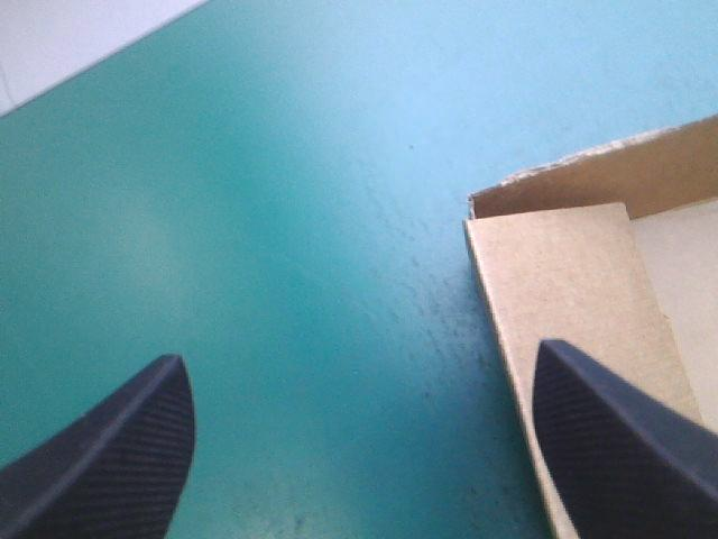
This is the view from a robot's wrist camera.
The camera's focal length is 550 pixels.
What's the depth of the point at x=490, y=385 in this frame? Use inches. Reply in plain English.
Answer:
Relative to the camera, the point at x=490, y=385 sits at a depth of 13.1 in.
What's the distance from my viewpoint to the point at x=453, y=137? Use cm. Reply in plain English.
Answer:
The distance from the camera to the point at x=453, y=137 is 36.7 cm.
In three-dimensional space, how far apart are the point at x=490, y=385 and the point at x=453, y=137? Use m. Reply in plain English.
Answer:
The point at x=453, y=137 lies at a distance from the point at x=490, y=385 of about 0.160 m.
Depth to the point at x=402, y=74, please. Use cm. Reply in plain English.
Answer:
Relative to the camera, the point at x=402, y=74 sits at a depth of 38.3 cm.
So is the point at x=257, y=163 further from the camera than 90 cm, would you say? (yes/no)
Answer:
No
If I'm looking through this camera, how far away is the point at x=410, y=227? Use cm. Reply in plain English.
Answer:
The point at x=410, y=227 has a depth from the camera of 36.2 cm.
